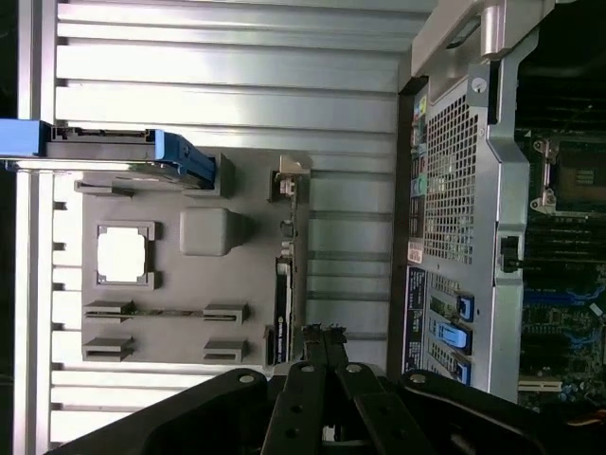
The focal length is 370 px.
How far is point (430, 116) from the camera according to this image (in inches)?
11.99

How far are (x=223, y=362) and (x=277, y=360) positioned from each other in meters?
0.074

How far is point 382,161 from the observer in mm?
363

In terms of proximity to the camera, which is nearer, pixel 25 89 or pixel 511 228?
pixel 511 228

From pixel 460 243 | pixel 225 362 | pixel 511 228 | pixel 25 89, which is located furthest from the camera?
pixel 25 89

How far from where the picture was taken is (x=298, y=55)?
36.0 centimetres

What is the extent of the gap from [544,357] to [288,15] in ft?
1.354

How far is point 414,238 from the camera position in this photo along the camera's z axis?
1.102 feet

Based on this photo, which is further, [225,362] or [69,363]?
[69,363]

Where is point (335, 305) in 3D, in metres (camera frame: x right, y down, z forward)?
(0.033, 0.073, 0.368)

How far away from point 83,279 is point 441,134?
0.346 meters

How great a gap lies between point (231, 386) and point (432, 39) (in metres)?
0.270

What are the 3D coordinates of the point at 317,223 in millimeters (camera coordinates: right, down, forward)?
(15, -9, 366)

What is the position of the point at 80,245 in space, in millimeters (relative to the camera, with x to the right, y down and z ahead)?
(-219, 13, 365)

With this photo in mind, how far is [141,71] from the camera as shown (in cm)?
36.0

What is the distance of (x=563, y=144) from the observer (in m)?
0.347

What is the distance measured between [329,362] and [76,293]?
33.9 cm

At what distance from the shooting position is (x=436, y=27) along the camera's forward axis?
0.843 ft

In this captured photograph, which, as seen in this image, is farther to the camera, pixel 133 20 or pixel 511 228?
pixel 133 20

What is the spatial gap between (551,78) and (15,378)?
1.959 feet

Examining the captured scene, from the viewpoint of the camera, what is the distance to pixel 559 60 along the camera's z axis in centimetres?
32.2

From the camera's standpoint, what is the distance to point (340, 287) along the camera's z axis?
1.206ft

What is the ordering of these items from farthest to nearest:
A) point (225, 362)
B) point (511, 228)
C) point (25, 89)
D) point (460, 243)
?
point (25, 89), point (225, 362), point (460, 243), point (511, 228)
